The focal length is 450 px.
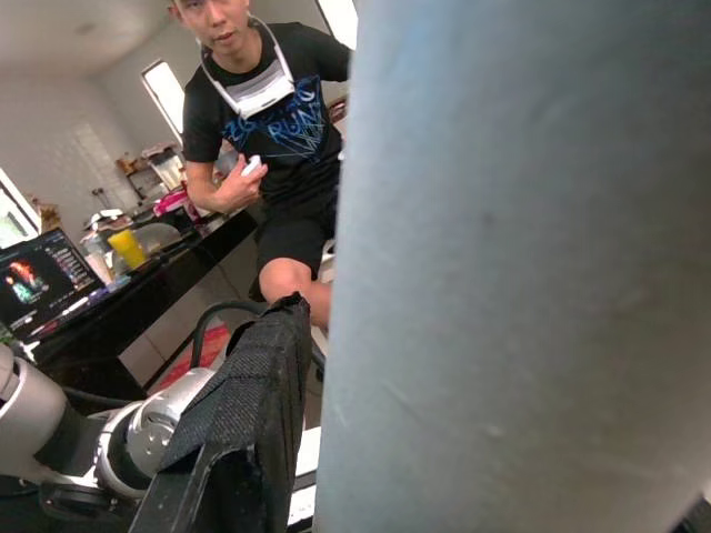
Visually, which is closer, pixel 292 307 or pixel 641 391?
pixel 641 391

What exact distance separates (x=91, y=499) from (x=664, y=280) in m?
0.374

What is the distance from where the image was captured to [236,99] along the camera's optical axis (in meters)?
1.112

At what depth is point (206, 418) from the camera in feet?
0.217

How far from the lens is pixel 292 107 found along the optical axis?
1.149m

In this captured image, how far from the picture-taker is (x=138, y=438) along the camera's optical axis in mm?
295

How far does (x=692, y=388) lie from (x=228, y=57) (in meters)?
1.161

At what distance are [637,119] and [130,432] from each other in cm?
33.8

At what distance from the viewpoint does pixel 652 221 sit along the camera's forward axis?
0.114 ft

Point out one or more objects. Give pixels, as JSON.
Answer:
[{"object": "seated person", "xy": [271, 144]}]

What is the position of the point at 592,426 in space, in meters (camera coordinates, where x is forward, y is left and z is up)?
(0.040, -0.022, -0.015)

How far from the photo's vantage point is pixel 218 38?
981 millimetres

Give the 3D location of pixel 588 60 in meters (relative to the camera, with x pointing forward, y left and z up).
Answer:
(0.033, -0.017, 0.015)

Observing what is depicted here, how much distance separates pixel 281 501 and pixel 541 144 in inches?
2.27

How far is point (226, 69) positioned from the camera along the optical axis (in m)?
1.080

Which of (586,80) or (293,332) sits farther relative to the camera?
(293,332)

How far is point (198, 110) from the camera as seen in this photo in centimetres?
114.6

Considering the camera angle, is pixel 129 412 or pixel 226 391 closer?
pixel 226 391
